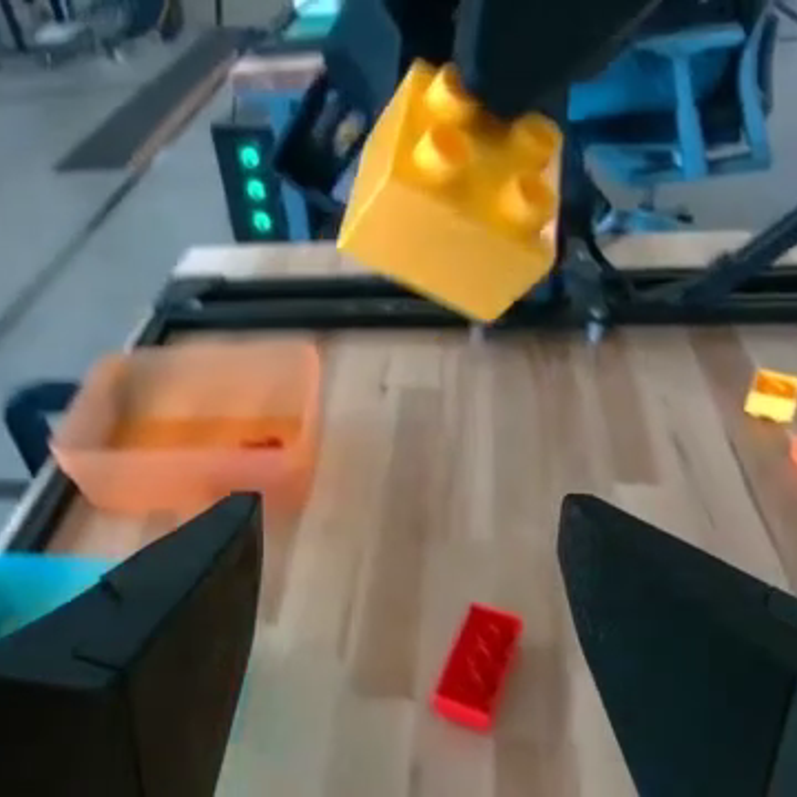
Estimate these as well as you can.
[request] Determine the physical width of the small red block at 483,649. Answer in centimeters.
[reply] About 3.1 cm across.
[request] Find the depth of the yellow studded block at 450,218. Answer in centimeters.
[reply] About 11.5 cm.
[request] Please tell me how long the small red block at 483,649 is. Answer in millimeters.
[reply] About 67 mm, I think.
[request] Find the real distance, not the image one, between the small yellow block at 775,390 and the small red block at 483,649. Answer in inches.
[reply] The distance is about 12.8 in.
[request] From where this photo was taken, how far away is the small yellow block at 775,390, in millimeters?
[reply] About 549 mm.
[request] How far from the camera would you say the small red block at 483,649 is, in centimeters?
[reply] I'd estimate 40.5 cm.
